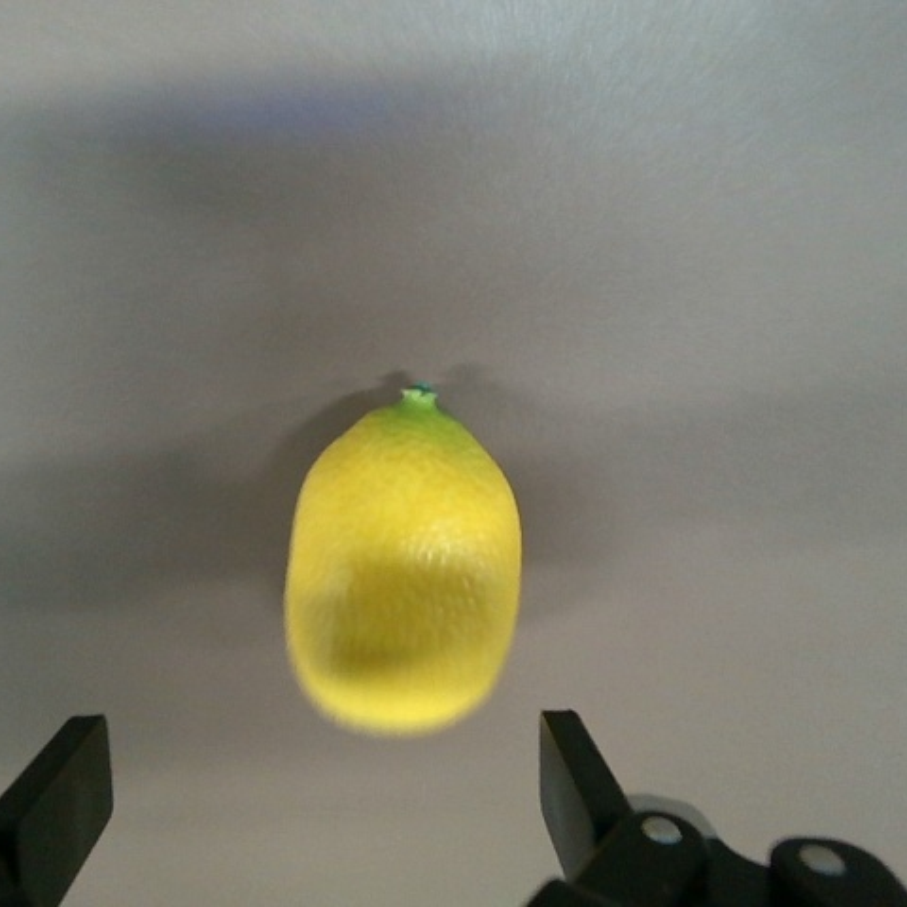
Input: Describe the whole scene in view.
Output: A single yellow lemon with a green-tinged stem end sits on a plain grey surface, with soft shadows around it. Two dark gripper fingers reach in from the lower left and lower right, and both are open with nothing held between them.
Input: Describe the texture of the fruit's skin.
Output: The skin is slightly bumpy and dimpled, with a soft sheen.
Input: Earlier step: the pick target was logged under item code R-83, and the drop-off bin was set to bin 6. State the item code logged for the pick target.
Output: R-83
Input: According to the camera on the gripper, do we move up or down to point at the lemon located at (x=401, y=565)? Tell me briefly.
Output: Move up in the image.
